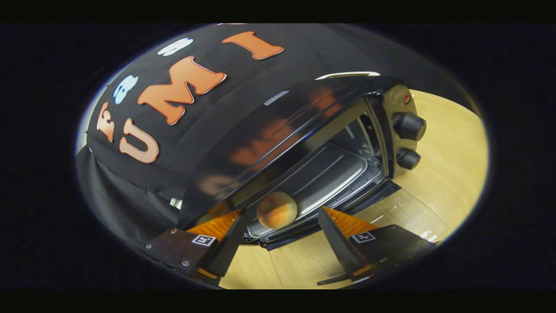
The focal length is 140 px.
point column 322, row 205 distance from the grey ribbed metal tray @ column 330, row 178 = 0.046 metres
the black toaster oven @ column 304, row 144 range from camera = 0.094 metres
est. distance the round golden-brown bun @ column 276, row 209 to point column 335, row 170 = 0.103 metres
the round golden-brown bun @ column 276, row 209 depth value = 0.178 metres
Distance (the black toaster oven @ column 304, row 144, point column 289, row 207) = 0.119 metres
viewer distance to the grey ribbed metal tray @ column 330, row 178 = 0.189 metres
